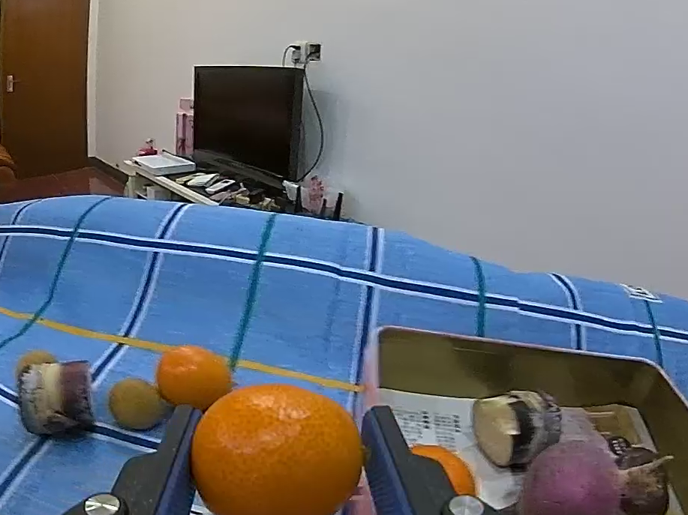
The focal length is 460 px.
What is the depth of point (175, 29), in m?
2.46
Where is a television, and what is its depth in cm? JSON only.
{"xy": [247, 109], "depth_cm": 184.3}
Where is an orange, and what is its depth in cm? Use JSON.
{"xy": [276, 455], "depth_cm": 9.3}
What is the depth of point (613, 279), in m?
0.98
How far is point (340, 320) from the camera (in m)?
0.30
